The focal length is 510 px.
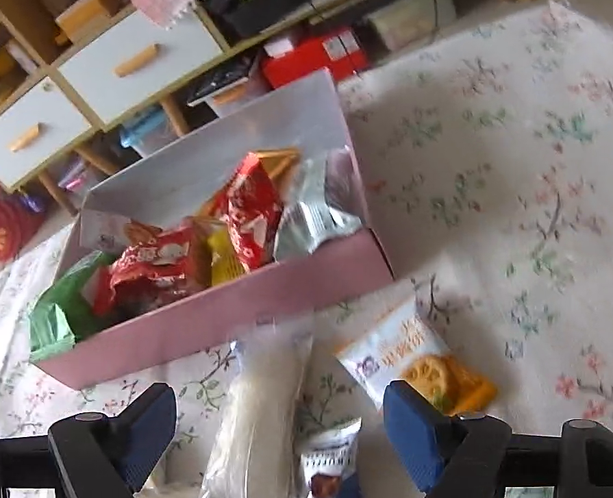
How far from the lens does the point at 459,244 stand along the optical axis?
26.5 centimetres

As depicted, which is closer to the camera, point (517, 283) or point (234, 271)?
point (517, 283)

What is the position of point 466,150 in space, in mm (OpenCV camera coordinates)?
(102, -63, 311)

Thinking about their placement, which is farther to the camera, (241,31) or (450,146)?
(241,31)

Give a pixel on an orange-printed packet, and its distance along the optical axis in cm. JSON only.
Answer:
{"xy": [417, 350], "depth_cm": 22.1}

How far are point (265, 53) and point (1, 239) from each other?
1.00 m

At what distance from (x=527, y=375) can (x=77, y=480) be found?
0.19 meters

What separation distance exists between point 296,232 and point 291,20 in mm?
892

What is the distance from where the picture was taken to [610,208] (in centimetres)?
22.9

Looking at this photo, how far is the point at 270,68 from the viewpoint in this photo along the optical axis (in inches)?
42.83

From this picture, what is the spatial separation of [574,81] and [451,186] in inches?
4.91

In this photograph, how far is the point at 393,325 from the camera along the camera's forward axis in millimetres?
238

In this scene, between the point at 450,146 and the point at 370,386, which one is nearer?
the point at 370,386

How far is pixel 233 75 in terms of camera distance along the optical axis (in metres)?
1.11

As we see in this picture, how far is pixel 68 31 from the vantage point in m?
0.99

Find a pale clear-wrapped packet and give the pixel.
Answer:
(261, 413)

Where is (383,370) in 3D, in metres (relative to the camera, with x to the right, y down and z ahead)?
(0.035, 0.054, 0.224)

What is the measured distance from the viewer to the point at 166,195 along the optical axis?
44.3 centimetres

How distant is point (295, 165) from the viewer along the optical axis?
38.8 cm

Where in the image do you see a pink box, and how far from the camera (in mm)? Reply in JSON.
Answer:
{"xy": [225, 307], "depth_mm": 275}
